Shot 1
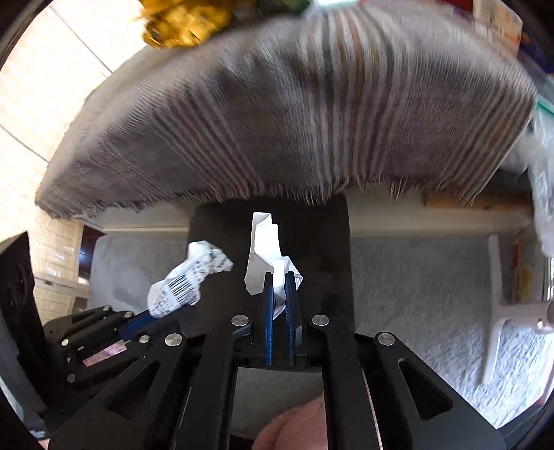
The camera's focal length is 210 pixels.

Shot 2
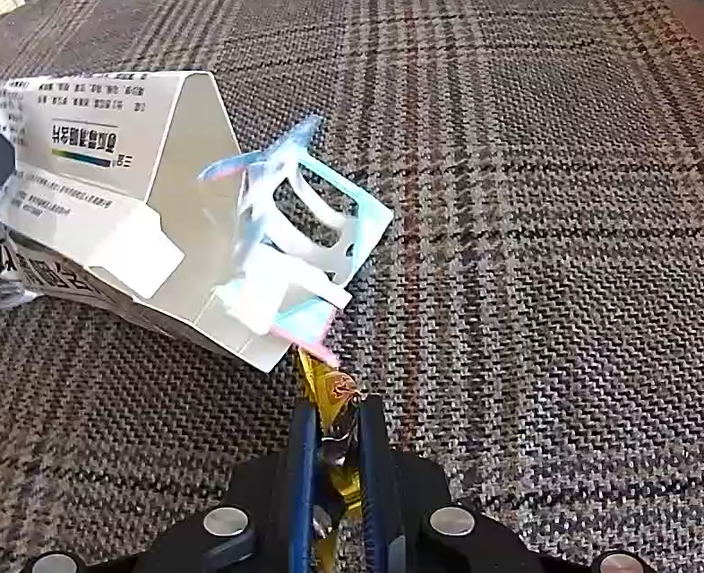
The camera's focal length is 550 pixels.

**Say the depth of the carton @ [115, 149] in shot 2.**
5.1 inches

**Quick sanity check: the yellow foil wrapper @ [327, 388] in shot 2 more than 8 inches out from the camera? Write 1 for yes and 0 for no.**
0

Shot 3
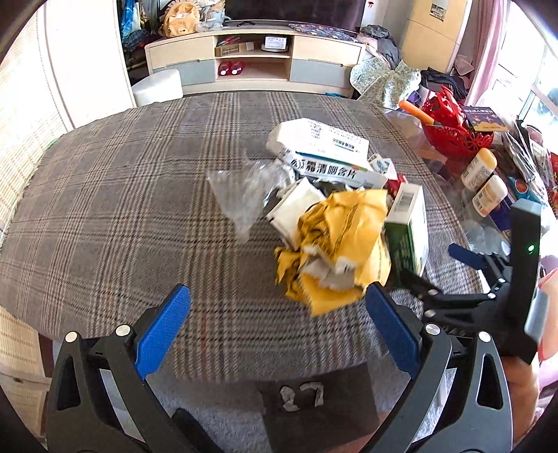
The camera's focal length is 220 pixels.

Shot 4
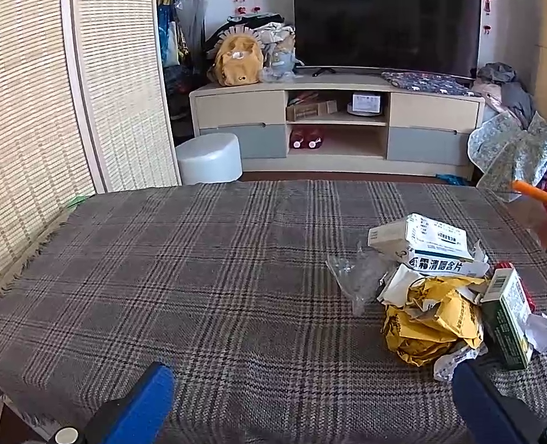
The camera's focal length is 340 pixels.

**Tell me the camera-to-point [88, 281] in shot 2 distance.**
5.3 inches

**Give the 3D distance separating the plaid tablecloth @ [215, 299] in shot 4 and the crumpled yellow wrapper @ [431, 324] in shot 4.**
10.7 inches

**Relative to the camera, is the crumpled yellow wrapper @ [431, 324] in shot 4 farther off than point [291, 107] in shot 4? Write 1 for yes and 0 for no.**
0

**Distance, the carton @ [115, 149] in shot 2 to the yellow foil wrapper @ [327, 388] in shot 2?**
3.1 inches

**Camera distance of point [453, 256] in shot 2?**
6.2 inches

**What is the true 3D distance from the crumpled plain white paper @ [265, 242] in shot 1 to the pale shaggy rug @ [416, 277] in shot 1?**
14.9 inches

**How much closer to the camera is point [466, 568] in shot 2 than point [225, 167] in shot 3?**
8.7 inches

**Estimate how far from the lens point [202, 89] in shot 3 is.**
48.2 inches

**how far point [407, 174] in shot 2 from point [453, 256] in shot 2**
1.5 inches

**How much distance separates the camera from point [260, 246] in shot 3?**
9.0 inches

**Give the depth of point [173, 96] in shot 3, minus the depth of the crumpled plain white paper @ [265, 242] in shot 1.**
35.5 inches

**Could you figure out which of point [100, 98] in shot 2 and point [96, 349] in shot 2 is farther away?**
point [96, 349] in shot 2

